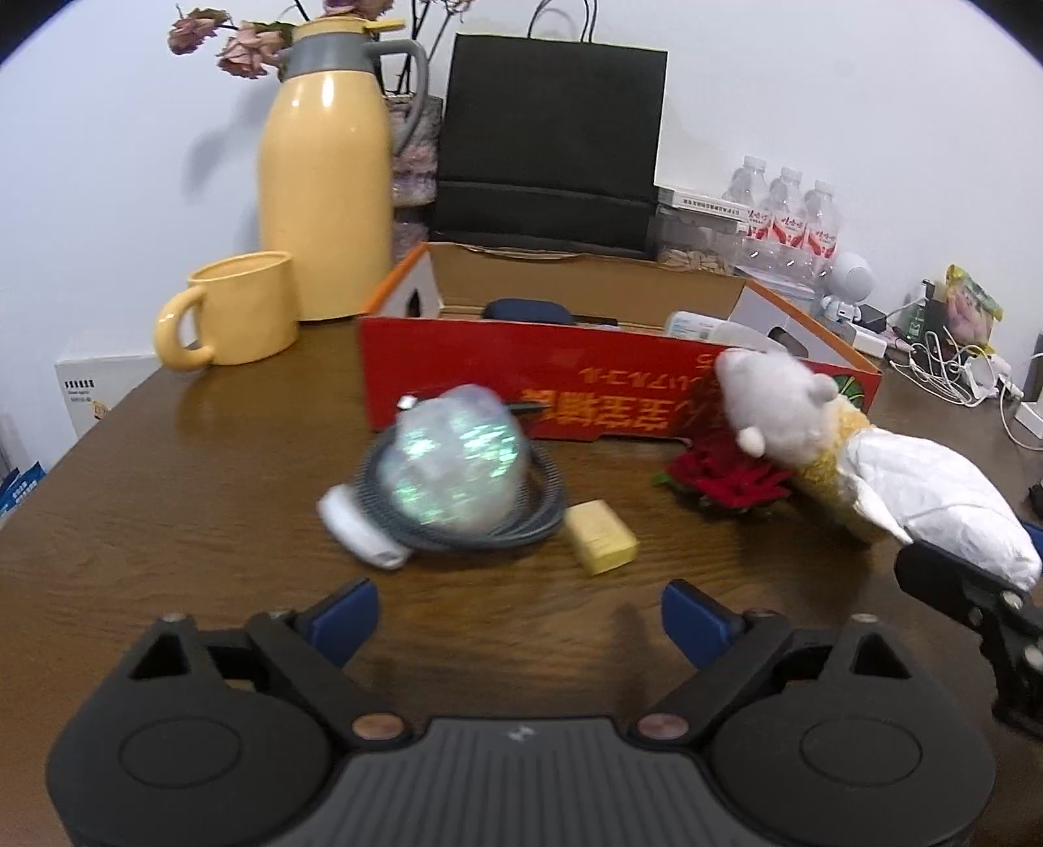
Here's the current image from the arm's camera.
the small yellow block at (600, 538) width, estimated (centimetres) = 2.5
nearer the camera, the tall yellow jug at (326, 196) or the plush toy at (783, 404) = plush toy
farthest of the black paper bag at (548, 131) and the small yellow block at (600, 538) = black paper bag
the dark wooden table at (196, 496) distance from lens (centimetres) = 21.3
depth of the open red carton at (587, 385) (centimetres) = 25.4
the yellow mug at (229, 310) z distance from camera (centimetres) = 31.2
